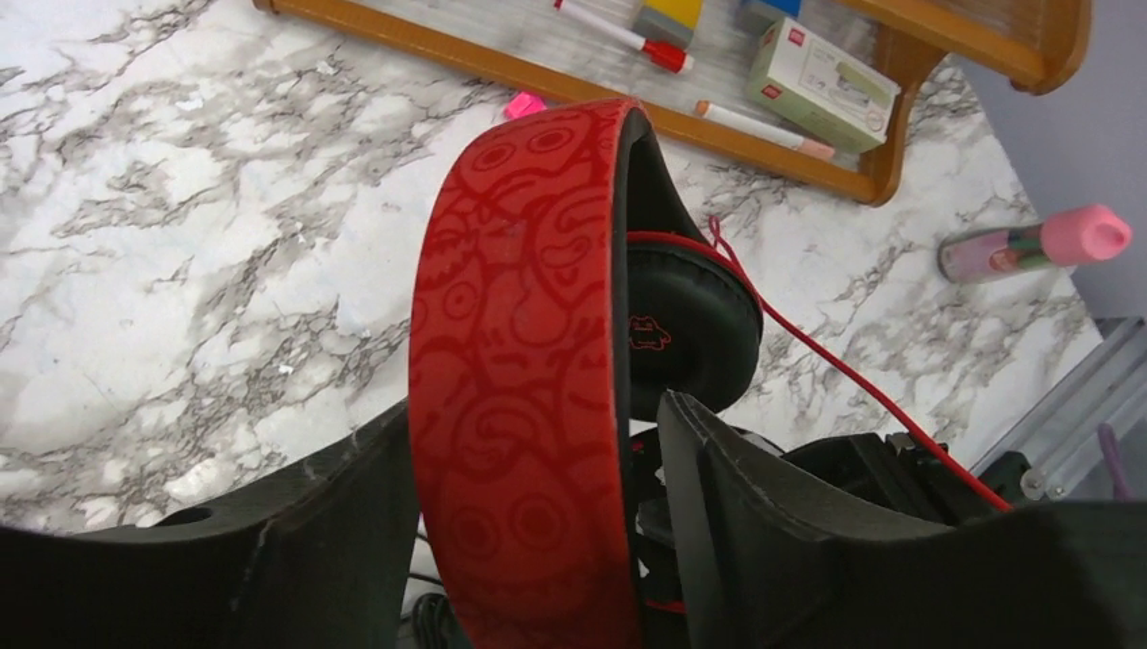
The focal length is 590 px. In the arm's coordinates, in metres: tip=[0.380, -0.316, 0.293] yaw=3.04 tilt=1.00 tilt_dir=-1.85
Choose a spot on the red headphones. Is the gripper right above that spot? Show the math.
Red headphones: at (587, 310)
Spot straight below the gripper: (550, 405)
Offset right in the image: about -0.008 m (measured parallel to the ground, though from here the point appears right of the landing spot)
Offset up in the image: about 0.016 m
Image right, in the arm's axes = (cos(yaw), sin(yaw)) = (cos(3.04), sin(3.04)) = (-0.995, 0.101)
Image up, in the arm's axes = (-sin(yaw), cos(yaw)) = (-0.101, -0.995)
Move = offset right * image right + offset up * image up = -0.008 * (-0.995, 0.101) + 0.016 * (-0.101, -0.995) = (0.006, -0.017) m
Goal = tip + move = (0.380, -0.316) + (0.006, -0.017) = (0.386, -0.333) m
Length of the move = sqrt(0.006^2 + (-0.017)^2) = 0.018 m
Lined up (within 0.02 m)? 0.018 < 0.02, so yes
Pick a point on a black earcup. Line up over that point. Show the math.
Black earcup: at (694, 314)
Spot straight below the gripper: (550, 405)
Offset right in the image: about 0.057 m
Offset up in the image: about 0.030 m
Image right, in the arm's axes = (cos(yaw), sin(yaw)) = (cos(3.04), sin(3.04)) = (-0.995, 0.101)
Image up, in the arm's axes = (-sin(yaw), cos(yaw)) = (-0.101, -0.995)
Move = offset right * image right + offset up * image up = 0.057 * (-0.995, 0.101) + 0.030 * (-0.101, -0.995) = (-0.060, -0.024) m
Goal = tip + move = (0.380, -0.316) + (-0.060, -0.024) = (0.320, -0.340) m
Length of the move = sqrt((-0.060)^2 + (-0.024)^2) = 0.065 m
Lined up before the move (within 0.02 m)? 0.065 >= 0.02, so no
